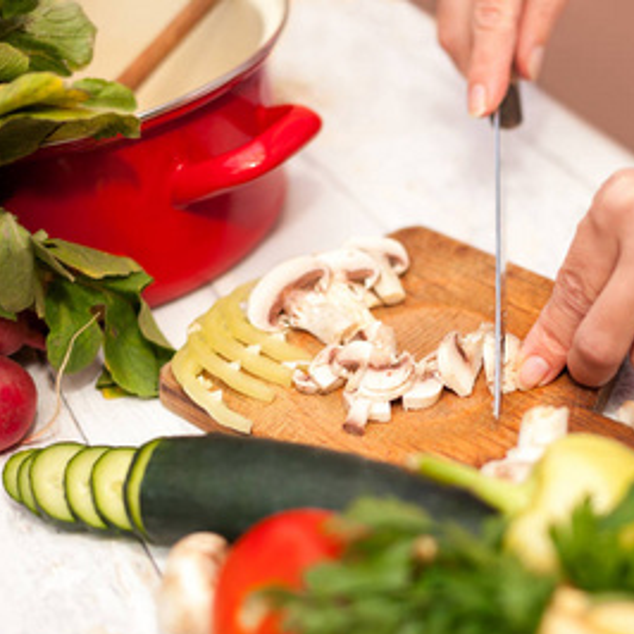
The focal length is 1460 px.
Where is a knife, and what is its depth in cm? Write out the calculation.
Location: (499, 125)
Endpoints: (496, 418), (511, 82)
Size in the image = √((511 − 496)² + (418 − 82)²) = 336 px
True size ≈ 17.5 cm
Distance = focal length × true size / size in the image = 1460 × 17.5 / 336 = 76.0 cm
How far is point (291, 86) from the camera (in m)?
0.974
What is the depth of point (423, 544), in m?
0.518
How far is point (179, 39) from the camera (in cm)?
82.1
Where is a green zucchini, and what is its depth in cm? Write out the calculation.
Location: (265, 487)
Endpoints: (127, 482), (489, 511)
Size in the image = √((489 − 127)² + (511 − 482)²) = 363 px
True size ≈ 15.2 cm
Distance = focal length × true size / size in the image = 1460 × 15.2 / 363 = 61.1 cm
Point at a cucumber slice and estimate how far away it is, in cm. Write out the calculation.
Location: (84, 487)
Endpoints: (84, 449), (86, 525)
Size in the image = √((86 − 84)² + (525 − 449)²) = 76 px
True size ≈ 3.3 cm
Distance = focal length × true size / size in the image = 1460 × 3.3 / 76 = 63.4 cm
